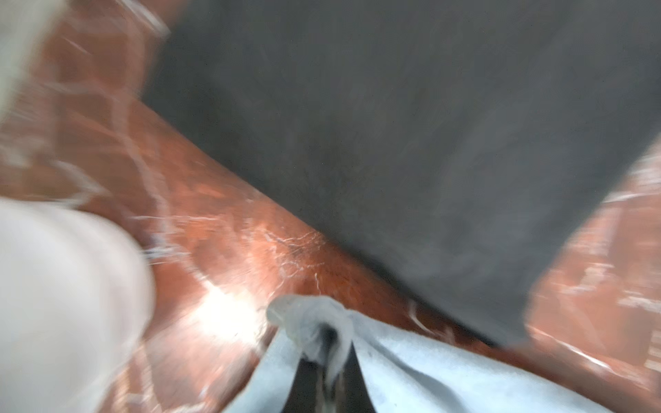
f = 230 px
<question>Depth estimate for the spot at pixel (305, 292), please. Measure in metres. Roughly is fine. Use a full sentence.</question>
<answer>Measured from the camera, the spot at pixel (305, 292) is 0.15 m away.</answer>
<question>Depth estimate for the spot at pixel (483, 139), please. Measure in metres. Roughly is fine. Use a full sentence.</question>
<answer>Measured from the camera, the spot at pixel (483, 139) is 0.12 m away.</answer>
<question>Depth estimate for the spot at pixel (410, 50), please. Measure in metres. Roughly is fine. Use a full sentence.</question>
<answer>Measured from the camera, the spot at pixel (410, 50) is 0.11 m away.</answer>
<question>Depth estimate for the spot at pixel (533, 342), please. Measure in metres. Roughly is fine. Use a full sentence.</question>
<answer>Measured from the camera, the spot at pixel (533, 342) is 0.16 m away.</answer>
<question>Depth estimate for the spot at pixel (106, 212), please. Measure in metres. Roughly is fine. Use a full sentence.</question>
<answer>Measured from the camera, the spot at pixel (106, 212) is 0.13 m away.</answer>
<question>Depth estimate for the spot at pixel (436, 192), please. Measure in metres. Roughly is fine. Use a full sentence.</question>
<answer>Measured from the camera, the spot at pixel (436, 192) is 0.12 m away.</answer>
